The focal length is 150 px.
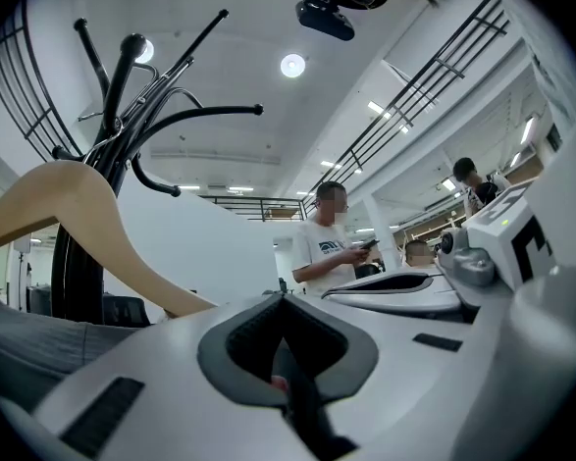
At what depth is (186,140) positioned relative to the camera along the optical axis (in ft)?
12.70

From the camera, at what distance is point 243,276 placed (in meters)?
2.14

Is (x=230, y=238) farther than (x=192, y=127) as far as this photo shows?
No

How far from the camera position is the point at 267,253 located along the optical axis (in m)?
2.50

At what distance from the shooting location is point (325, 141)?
4.50 metres

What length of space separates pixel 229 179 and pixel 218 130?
85.62 inches

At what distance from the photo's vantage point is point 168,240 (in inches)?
71.47

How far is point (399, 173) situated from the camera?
2.37 metres

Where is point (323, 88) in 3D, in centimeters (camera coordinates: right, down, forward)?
(104.2, -395.0, 309.5)

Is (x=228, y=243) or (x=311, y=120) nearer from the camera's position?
(x=228, y=243)

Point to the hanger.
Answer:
(75, 208)

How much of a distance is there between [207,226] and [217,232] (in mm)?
202

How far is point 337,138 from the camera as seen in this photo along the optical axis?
437.8cm

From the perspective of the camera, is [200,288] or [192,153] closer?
[200,288]

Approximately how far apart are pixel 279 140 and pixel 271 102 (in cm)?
139.6

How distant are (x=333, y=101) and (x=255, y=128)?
8.378 feet

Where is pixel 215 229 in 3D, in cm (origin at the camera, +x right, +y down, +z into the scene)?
(-118.1, -1.8, 225.1)

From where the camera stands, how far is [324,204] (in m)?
0.92

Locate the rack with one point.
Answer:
(114,100)
